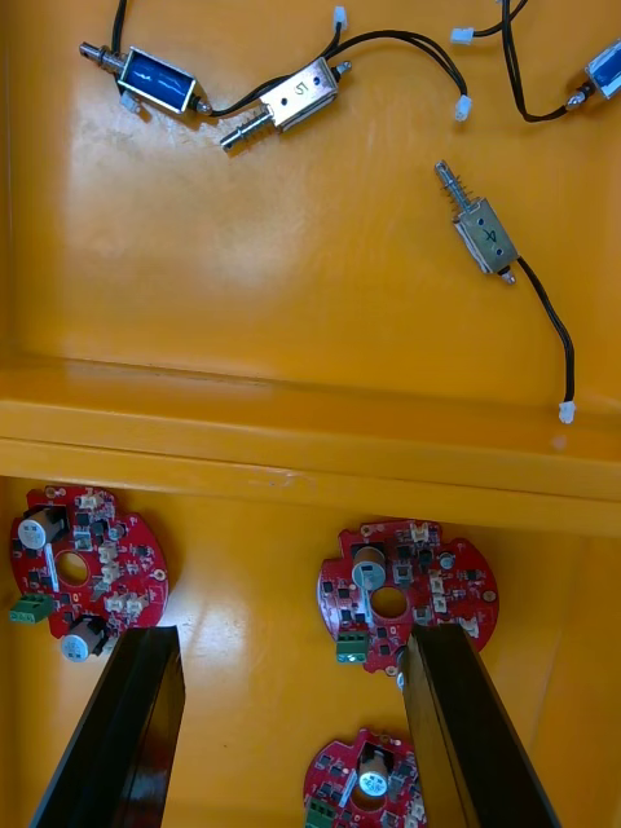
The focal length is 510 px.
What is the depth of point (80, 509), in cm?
25.4
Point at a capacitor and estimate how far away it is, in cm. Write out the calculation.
Position in the image: (45, 524)
Edges: (33, 511), (49, 542)
Size in the image = sqrt((49 - 33)^2 + (542 - 511)^2) = 35 px
Real size: about 1.7 cm
Distance = focal length * real size / size in the image = 510 * 1.7 / 35 = 24.8 cm
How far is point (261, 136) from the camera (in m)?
0.223
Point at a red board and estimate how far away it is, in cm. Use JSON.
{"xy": [141, 562], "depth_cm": 25.5}
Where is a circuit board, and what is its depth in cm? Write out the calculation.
Position in the image: (430, 578)
Edges: (323, 616), (488, 566)
Size in the image = sqrt((488 - 323)^2 + (616 - 566)^2) = 172 px
Real size: about 8.9 cm
Distance = focal length * real size / size in the image = 510 * 8.9 / 172 = 26.4 cm
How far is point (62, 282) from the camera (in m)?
0.240
